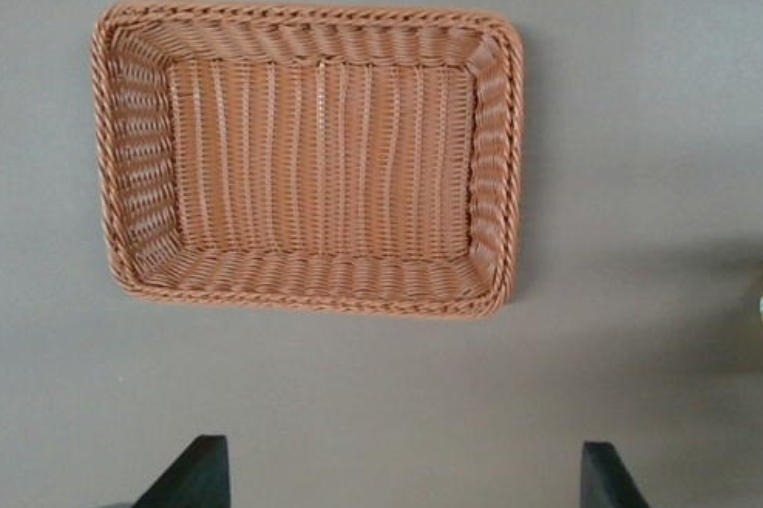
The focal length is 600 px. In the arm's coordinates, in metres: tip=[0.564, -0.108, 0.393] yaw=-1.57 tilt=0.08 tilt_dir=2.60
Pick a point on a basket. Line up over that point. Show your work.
Basket: at (303, 156)
Spot straight below the gripper: (450, 247)
Offset right in the image ≈ -0.131 m
Offset up in the image ≈ 0.085 m
Image right, in the arm's axes = (cos(yaw), sin(yaw)) = (cos(-1.57), sin(-1.57)) = (0.001, -1.000)
Image up, in the arm's axes = (-sin(yaw), cos(yaw)) = (1.000, 0.001)
Move = offset right × image right + offset up × image up = -0.131 × (0.001, -1.000) + 0.085 × (1.000, 0.001) = (0.085, 0.131) m
New position = tip + move = (0.564, -0.108) + (0.085, 0.131) = (0.649, 0.023) m
Length of the move = √(0.085² + 0.131²) = 0.156 m
Lined up before moving (within 0.02 m)? 0.156 ≥ 0.02, so no
